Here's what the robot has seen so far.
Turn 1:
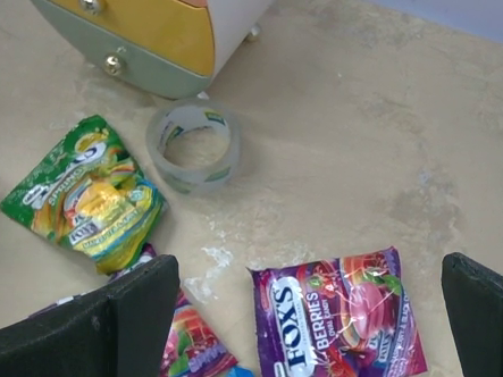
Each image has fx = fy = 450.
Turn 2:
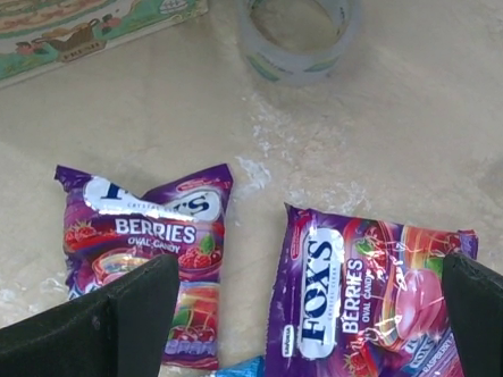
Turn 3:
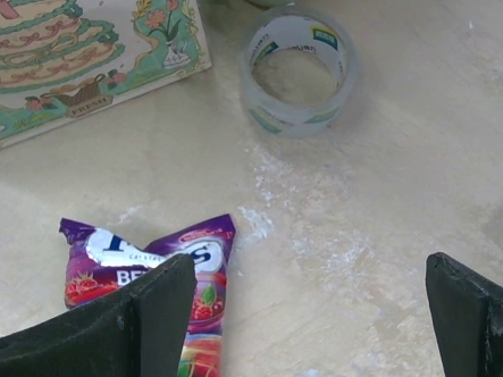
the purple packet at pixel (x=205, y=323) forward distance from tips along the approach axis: 5.2 centimeters
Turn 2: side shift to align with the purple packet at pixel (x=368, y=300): right by 4.1 centimeters
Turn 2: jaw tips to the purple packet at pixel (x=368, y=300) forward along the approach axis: 7.1 centimeters
